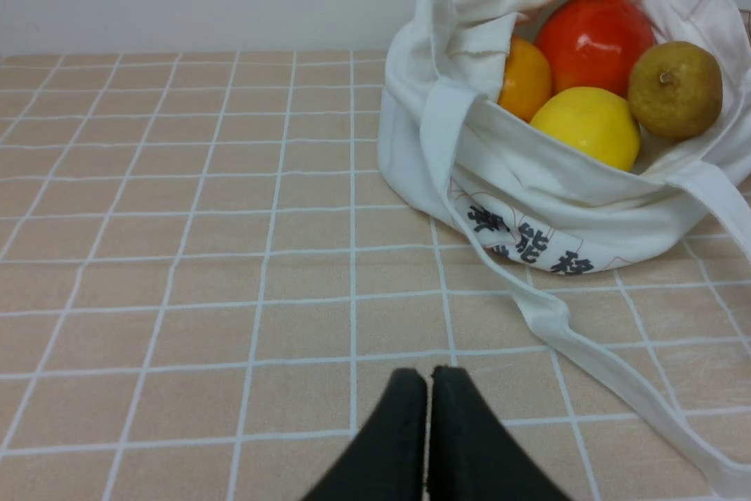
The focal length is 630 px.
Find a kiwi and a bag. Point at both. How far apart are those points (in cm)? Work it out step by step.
Kiwi: at (675, 84), depth ≈ 33.1 cm
Bag: at (545, 207), depth ≈ 32.8 cm
Difference across the image ≈ 9.4 cm
Depth difference = 33.1 - 32.8 = 0.3 cm
Total distance = √(difference across the image² + depth difference²) = √(9.4² + 0.3²) = 9.4 cm
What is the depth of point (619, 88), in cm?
38.6
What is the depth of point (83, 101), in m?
0.48
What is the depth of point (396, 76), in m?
0.35
